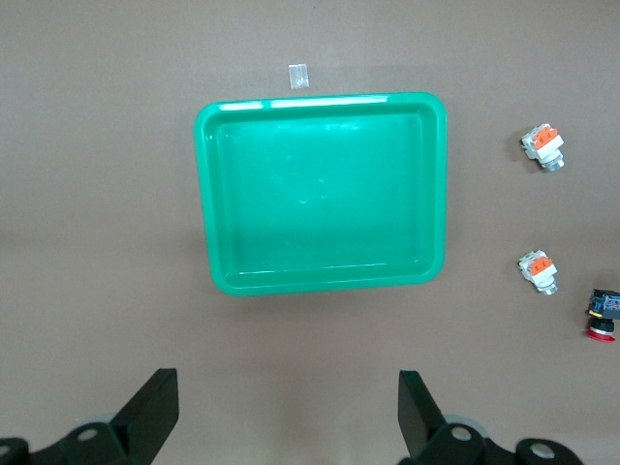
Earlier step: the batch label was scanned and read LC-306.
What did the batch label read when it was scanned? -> It read LC-306.
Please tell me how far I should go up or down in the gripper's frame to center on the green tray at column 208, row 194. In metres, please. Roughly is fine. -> up 0.09
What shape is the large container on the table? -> It is a rectangle with rounded corners.
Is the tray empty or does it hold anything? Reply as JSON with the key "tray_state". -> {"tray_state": "empty"}
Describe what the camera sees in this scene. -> A green plastic tray sits on a plain greyish-brown surface, with a small clear or whitish piece just above it. To the right are two small white and orange parts and, at the edge of the view, a dark part with a red base. Two black gripper arms reach in from the bottom.
